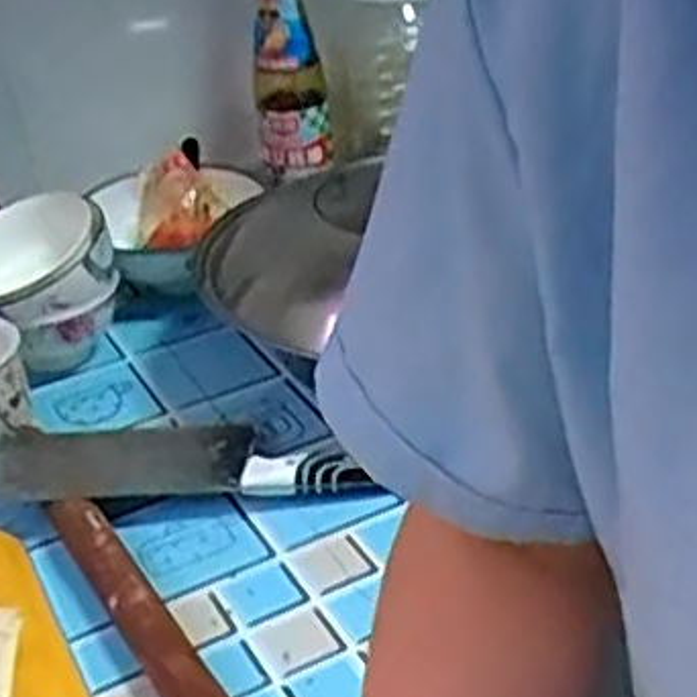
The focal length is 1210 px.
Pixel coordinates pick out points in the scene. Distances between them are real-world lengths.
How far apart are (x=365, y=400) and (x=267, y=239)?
59.9cm

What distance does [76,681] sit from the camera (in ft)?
2.271

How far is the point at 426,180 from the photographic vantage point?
317 millimetres

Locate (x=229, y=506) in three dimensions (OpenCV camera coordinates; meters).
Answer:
(-0.080, 0.106, 0.810)

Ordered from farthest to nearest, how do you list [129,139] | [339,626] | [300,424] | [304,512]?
[129,139], [300,424], [304,512], [339,626]

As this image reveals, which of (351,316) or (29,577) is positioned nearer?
(351,316)

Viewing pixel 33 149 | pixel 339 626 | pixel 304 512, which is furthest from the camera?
pixel 33 149

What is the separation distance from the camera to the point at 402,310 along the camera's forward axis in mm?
342

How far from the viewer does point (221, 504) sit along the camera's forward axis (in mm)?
810

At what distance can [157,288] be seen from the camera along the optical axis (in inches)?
41.06

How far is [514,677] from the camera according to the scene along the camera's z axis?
0.398 metres

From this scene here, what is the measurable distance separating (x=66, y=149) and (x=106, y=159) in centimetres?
9.7

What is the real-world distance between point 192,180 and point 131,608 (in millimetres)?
513

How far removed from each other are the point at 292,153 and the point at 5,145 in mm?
278

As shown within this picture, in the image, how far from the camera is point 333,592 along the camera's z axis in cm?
74.2

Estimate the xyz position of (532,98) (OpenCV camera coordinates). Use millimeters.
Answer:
(39, -53, 257)

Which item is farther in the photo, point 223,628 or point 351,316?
point 223,628

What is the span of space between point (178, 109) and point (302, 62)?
1.454 ft

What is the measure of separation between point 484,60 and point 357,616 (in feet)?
1.671

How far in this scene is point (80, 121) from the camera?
1.329 meters

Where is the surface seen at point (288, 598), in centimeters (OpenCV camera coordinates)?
(-3.7, 15.5, 74.3)

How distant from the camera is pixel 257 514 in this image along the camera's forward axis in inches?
31.41

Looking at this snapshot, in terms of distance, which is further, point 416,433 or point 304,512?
point 304,512
